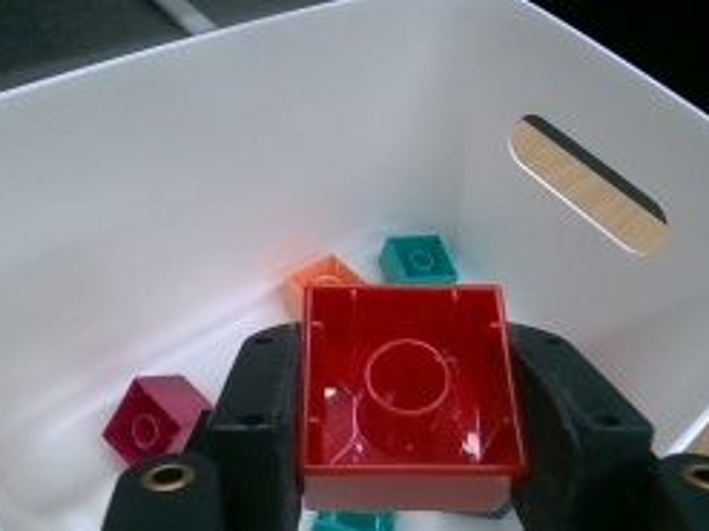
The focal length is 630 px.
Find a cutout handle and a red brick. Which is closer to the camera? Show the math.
Cutout handle: pixel (589, 182), depth ≈ 42.7 cm
Red brick: pixel (409, 391), depth ≈ 10.8 cm
Compare the depths: 10.8 < 42.7
Answer: red brick
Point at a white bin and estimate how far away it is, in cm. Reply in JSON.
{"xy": [18, 182], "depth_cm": 18.7}
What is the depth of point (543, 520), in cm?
8.4
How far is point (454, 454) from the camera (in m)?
0.096
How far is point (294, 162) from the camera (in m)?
0.268
